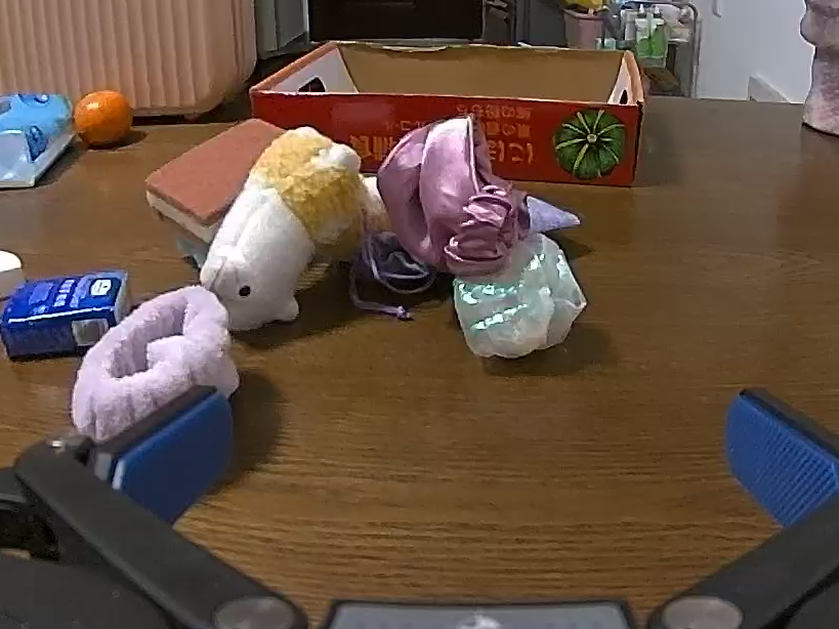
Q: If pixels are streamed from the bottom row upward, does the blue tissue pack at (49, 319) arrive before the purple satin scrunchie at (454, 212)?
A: yes
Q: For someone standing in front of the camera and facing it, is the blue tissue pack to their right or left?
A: right
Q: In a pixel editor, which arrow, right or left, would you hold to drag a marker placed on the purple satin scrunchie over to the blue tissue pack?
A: left
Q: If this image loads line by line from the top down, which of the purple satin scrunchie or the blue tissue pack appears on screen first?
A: the purple satin scrunchie
